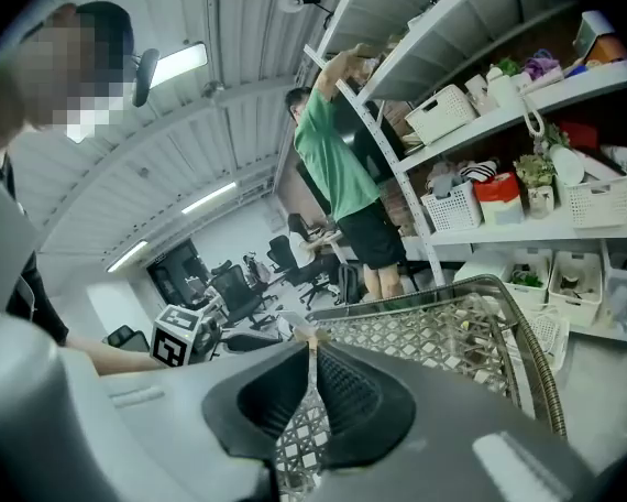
Question: So how far away from us is point [198, 274] in this picture?
Answer: Approx. 419cm.

Question: So how far away from us is point [360, 129] in this picture?
Answer: Approx. 102cm.

Question: So how far away from us is point [180, 207] in this picture?
Answer: Approx. 298cm.

Question: So how far away from us is point [403, 203] in this picture?
Answer: Approx. 159cm.

